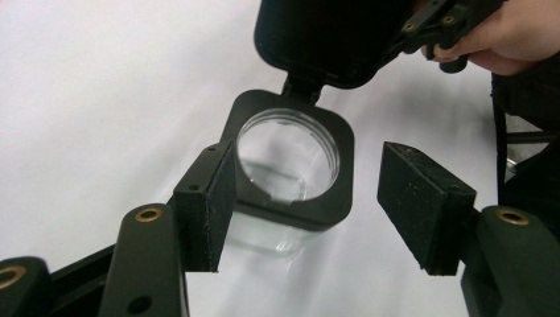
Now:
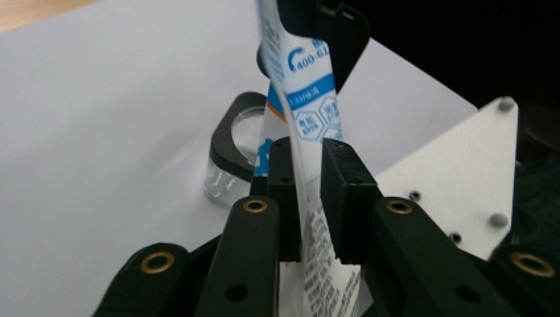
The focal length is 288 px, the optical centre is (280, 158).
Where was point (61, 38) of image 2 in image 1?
out of view
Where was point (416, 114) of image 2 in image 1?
[434, 82]
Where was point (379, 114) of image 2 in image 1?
[395, 89]
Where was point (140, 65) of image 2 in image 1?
[94, 70]
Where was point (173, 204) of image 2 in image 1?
hidden
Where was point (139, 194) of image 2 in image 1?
hidden
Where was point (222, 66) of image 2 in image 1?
[200, 57]
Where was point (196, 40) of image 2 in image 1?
[161, 28]
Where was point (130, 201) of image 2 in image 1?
hidden
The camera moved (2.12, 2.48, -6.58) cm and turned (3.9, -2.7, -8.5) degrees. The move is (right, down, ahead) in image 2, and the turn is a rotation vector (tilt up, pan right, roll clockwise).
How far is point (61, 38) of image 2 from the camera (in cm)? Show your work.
Match in image 1: out of view, so can't triangulate
Depth by eye ~ 31.2 cm
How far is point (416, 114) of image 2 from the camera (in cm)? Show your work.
Match in image 1: (434, 82)
Lens distortion: small
With the camera's turn undone = (434, 82) rotated by (-3.9, 2.7, 8.5) degrees = (458, 126)
Shift in x = 458 - 416 = 42 px
Pixels from centre = 458 - 280 = 178 px
Depth = (focal length * move right - pixels from centre * move ahead) / shift = (288 * 2.12 - 178 * (-6.58)) / 42 = (610.56 - (-1171.24)) / 42 = 1781.8 / 42 = 42.4 cm
